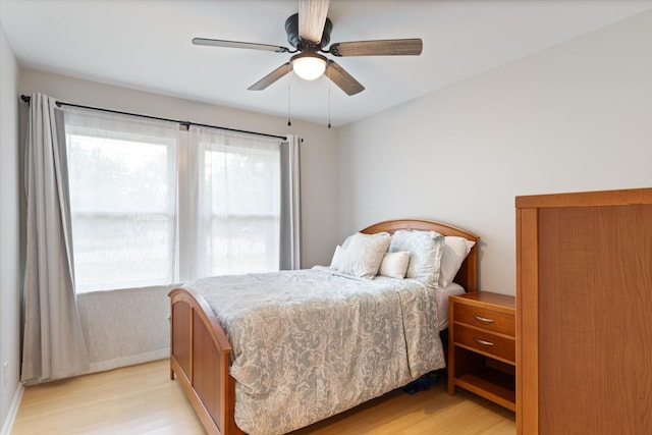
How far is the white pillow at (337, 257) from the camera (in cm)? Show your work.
Endpoints: (341, 245), (333, 269)
Real size ≈ 24.8 cm
Size in the image = √((341 − 333)² + (269 − 245)²) = 25 px
Focal length ≈ 340 px
Distance from the camera = focal length × real size / size in the image = 340 × 24.8 / 25 = 337.3 cm
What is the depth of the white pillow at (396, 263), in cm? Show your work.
Endpoints: (380, 265), (408, 265)
Real size ≈ 24.2 cm
Size in the image = 408 − 380 = 28 px
Distance from the camera = focal length × real size / size in the image = 340 × 24.2 / 28 = 293.9 cm
